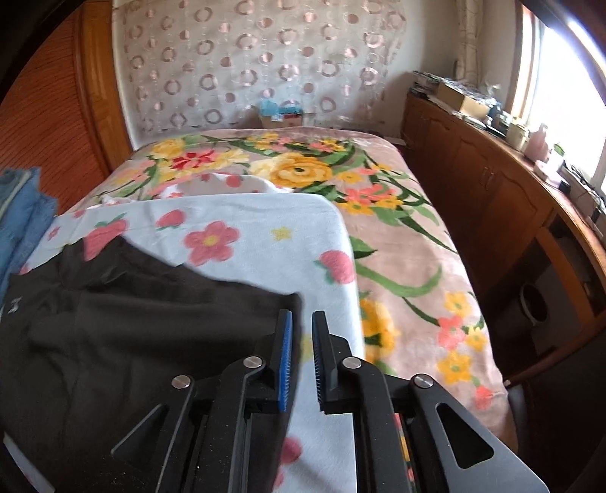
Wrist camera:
Question: How far do you reckon the floral blanket at pixel 398,247 is from the wooden cabinet at pixel 492,197? Round it.
Answer: The vector from the floral blanket at pixel 398,247 to the wooden cabinet at pixel 492,197 has a length of 0.81 m.

Question: What distance is the wooden cabinet at pixel 492,197 from the camera at? Round it.
Answer: The picture puts the wooden cabinet at pixel 492,197 at a depth of 0.86 m.

Question: dist the surface at 480,388 to the surface at 292,62? Round it.
Answer: A straight line from the surface at 480,388 to the surface at 292,62 would be 2.04 m long.

Question: If I'm looking through this camera, how far away is the floral blanket at pixel 398,247? Round it.
Answer: Measured from the camera, the floral blanket at pixel 398,247 is 0.58 m away.

Question: The surface at 210,361 from the surface at 427,124, distance? Round it.
Answer: The Euclidean distance from the surface at 210,361 to the surface at 427,124 measures 1.83 m.

Question: Tell me if the surface at 248,330 is nearer to the camera than 0.083 m. Answer yes or no.
Answer: No

Question: Tell me if the surface at 292,62 is beyond 0.7 m from the camera. Answer yes or no.
Answer: Yes

